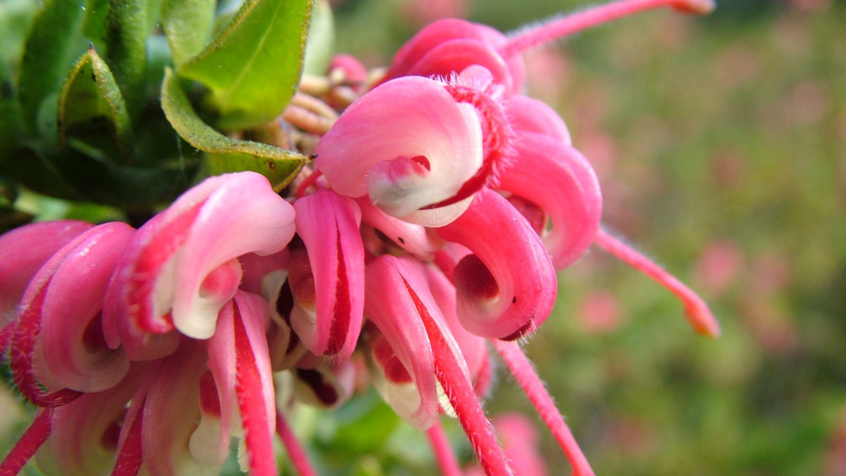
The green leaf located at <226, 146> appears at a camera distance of 0.059 m.
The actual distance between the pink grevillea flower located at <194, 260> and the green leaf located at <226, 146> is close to 0.009 m.
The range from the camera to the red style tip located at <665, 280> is 0.073 m.
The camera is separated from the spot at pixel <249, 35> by 0.063 m.
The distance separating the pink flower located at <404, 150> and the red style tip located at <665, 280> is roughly 0.026 m.
